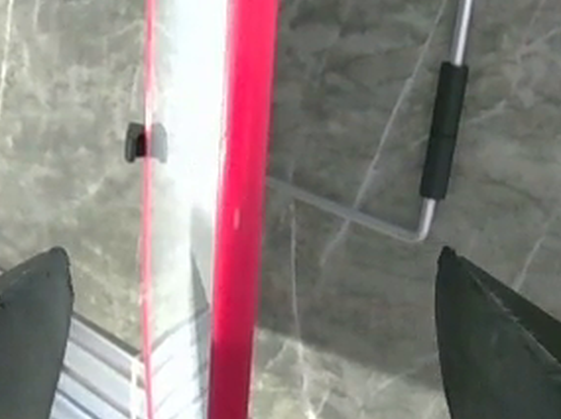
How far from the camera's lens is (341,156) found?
13.16 inches

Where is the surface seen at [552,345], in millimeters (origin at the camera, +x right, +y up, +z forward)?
(34, -17, 98)

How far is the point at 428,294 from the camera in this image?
320mm

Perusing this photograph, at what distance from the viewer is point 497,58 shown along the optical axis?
0.28 metres

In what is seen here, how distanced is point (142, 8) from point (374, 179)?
16.6 centimetres

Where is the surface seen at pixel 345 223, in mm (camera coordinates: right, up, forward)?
(29, -6, 343)

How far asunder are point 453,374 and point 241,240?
2.04 inches

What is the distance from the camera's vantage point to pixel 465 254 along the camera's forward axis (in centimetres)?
30.4

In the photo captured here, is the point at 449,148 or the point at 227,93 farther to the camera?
the point at 449,148

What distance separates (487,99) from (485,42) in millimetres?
21

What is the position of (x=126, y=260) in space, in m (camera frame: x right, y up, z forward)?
(-0.092, -0.030, 0.464)

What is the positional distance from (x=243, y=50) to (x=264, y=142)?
1.3cm

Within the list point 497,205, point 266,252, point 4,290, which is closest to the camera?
point 4,290

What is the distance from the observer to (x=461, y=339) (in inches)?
5.08

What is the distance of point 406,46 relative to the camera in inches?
11.84

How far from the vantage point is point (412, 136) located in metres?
0.31

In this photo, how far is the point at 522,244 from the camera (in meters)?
0.29

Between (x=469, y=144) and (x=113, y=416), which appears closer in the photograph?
(x=469, y=144)

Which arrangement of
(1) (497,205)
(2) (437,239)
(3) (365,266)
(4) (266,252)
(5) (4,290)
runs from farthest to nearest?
(4) (266,252) → (3) (365,266) → (2) (437,239) → (1) (497,205) → (5) (4,290)

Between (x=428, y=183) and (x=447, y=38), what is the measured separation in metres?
0.06

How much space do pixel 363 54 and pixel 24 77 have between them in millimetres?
274

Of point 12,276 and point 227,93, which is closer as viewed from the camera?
point 227,93

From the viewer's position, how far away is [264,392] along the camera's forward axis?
40.6 centimetres
